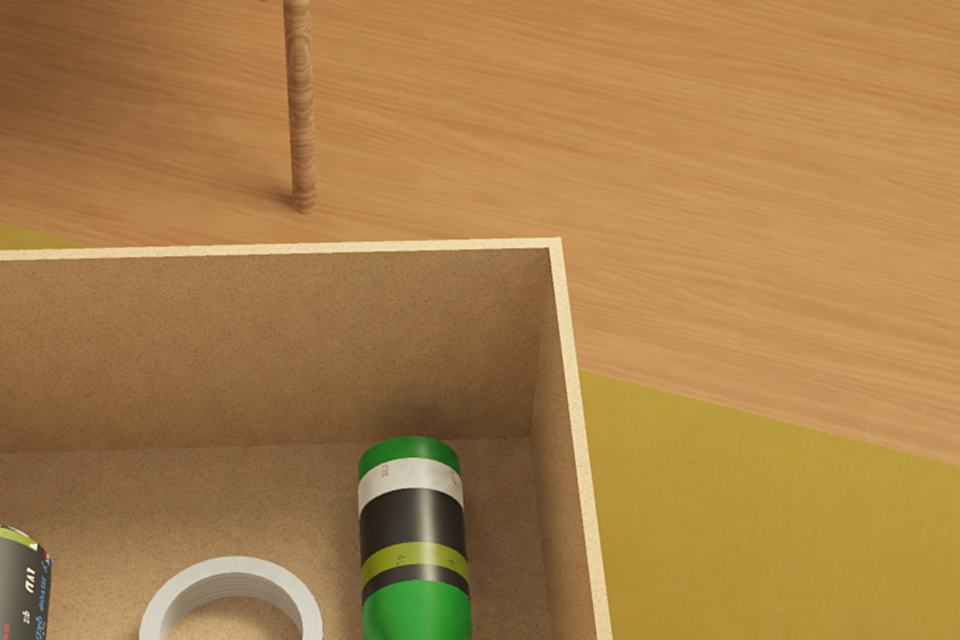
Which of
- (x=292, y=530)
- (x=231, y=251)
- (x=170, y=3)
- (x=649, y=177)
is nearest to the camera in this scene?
(x=231, y=251)

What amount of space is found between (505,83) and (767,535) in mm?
1359

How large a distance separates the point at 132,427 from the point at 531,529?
0.236m

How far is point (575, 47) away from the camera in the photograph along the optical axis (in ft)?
7.953

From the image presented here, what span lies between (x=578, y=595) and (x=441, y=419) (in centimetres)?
21.8

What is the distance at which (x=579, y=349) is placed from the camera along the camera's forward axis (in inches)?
82.83

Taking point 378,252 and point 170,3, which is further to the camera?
point 170,3

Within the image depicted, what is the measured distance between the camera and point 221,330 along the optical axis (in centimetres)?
102.9

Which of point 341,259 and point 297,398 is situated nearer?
point 341,259

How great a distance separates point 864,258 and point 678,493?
116.4 centimetres

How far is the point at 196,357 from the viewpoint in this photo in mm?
1045

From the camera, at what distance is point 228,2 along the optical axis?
96.59 inches

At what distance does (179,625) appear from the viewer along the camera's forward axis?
40.61 inches

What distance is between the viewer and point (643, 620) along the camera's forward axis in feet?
3.447

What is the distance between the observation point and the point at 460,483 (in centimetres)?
105.4

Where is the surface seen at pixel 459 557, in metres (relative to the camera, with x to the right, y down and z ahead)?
(-0.011, 0.126, 1.013)

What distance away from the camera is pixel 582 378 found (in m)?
1.159

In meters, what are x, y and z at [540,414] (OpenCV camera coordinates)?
(0.034, 0.053, 1.062)

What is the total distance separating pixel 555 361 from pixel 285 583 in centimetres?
19.2

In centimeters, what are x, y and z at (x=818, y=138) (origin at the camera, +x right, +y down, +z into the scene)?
(41.6, -22.3, 233.5)

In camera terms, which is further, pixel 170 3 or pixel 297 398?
pixel 170 3

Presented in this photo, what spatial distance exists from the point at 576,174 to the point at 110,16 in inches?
25.28

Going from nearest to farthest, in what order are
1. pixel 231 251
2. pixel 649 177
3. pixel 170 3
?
pixel 231 251, pixel 649 177, pixel 170 3
